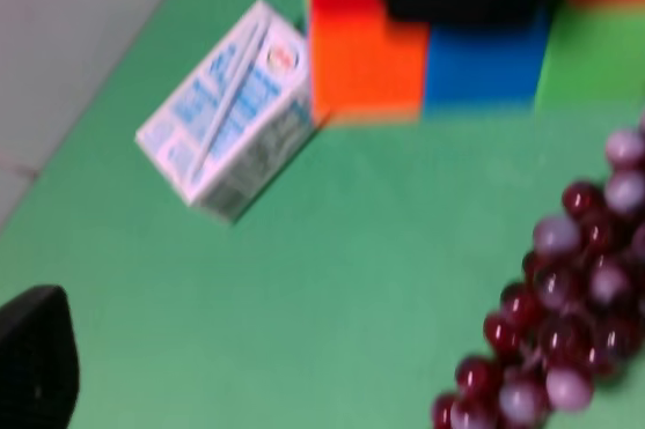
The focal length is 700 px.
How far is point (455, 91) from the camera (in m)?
0.104
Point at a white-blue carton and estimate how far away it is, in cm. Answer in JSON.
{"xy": [235, 119], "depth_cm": 37.8}
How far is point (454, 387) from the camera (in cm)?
32.7
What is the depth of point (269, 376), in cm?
36.4
